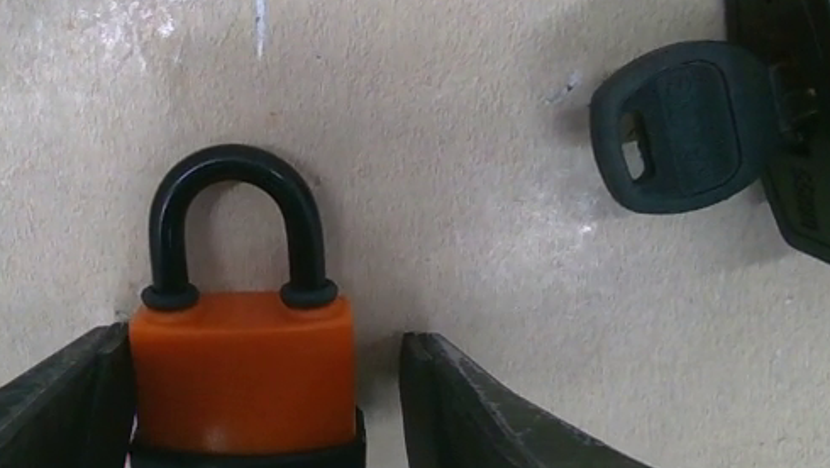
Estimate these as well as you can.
### In top-left-origin pixel coordinates, would checking whether the y of the orange-bodied padlock exceeds the y of the key @ <683, 109> return true?
yes

### Turning the photo 90 degrees so its right edge becomes the bottom, would the key @ <683, 109> be above or below the gripper?
below

### If the key @ <683, 109> were turned to face the orange-bodied padlock, would it be facing to the right or left in the photo?
left

### Suppose the photo is turned upside down. Does the orange-bodied padlock end up nearer the bottom than the key @ <683, 109>?
no

